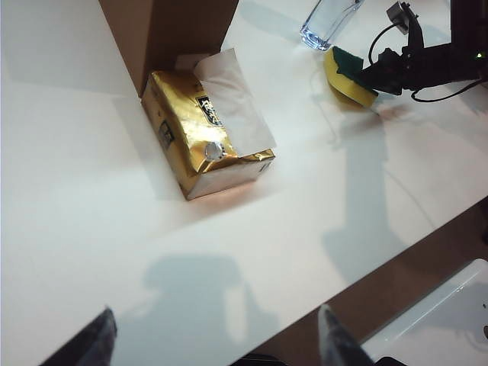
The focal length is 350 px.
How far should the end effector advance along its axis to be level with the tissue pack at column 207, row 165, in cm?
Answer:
24.6 centimeters or so.
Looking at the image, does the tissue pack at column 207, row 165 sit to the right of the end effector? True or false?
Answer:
false
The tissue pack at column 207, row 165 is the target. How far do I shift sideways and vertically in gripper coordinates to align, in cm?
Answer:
It's 3.6 centimeters to the left and 7.2 centimeters down.
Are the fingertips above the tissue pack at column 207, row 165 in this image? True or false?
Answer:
False.
